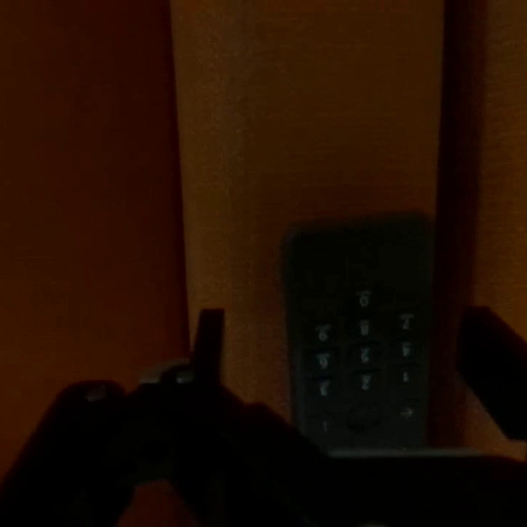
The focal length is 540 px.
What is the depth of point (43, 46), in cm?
33.8
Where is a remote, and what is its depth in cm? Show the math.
Position in the image: (359, 262)
Opposite edges: (287, 335), (428, 330)
Apparent span = √((428 − 287)² + (335 − 330)²) = 141 px
Physical span ≈ 4.7 cm
Distance = focal length × physical span ÷ apparent span = 540 × 4.7 ÷ 141 = 18.0 cm
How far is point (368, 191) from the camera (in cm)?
18.2
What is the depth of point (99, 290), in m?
0.372
